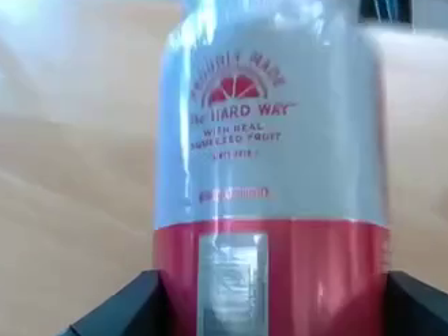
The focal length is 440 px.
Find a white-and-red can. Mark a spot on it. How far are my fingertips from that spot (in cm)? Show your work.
Where the fingertips would meet: at (285, 290), depth ~ 10.9 cm
White-and-red can: at (271, 227), depth ~ 8.5 cm
Ahead = object depth - fingertip depth = 8.5 - 10.9 = -2.4 cm
Right of the fingertips ~ -0.5 cm
Down from the fingertips ~ -1.6 cm
Total distance = sqrt(ahead**2 + right**2 + down**2) = sqrt((-2.4)**2 + (-0.5)**2 + (-1.6)**2) = 2.9 cm
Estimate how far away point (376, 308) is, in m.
0.091
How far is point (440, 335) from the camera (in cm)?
7.7
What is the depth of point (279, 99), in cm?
8.9
